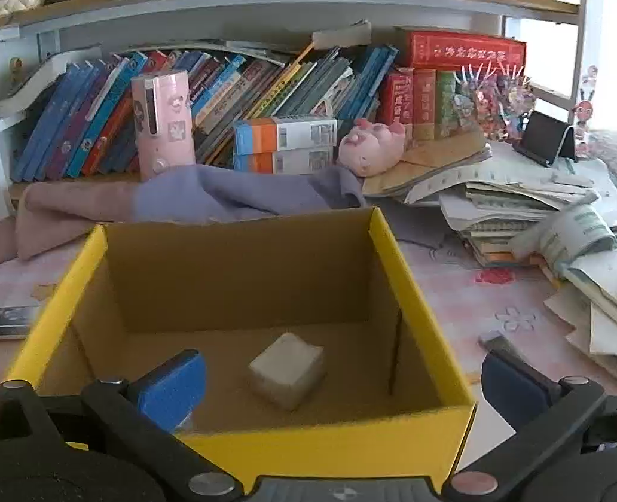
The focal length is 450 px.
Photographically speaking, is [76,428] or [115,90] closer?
[76,428]

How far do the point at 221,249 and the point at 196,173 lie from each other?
0.260 m

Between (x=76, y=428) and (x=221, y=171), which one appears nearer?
(x=76, y=428)

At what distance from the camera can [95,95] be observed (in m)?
0.626

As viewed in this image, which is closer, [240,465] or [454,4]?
[240,465]

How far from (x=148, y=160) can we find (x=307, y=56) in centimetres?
28.8

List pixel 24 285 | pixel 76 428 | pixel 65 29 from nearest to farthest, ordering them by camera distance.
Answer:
pixel 76 428, pixel 24 285, pixel 65 29

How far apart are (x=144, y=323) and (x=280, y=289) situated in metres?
0.136

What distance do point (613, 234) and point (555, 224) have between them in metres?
0.069

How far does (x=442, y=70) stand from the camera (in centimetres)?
67.4

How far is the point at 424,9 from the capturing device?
763 mm

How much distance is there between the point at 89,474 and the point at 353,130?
2.061ft

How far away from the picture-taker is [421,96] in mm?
684

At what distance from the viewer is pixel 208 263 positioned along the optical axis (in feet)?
1.235

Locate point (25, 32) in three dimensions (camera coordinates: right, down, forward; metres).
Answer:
(-0.504, -0.377, 0.595)

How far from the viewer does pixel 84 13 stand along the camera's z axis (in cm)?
57.9

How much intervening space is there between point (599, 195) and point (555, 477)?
487 millimetres

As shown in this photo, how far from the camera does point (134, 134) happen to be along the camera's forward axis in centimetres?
66.0

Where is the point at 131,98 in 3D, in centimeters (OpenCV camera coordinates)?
(-27.4, -23.1, 61.9)

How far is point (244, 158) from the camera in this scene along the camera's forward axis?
2.072 ft

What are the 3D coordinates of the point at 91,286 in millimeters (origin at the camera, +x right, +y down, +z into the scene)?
(-172, 28, 324)

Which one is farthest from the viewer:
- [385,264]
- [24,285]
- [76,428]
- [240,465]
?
[24,285]

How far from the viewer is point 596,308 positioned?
35.6cm
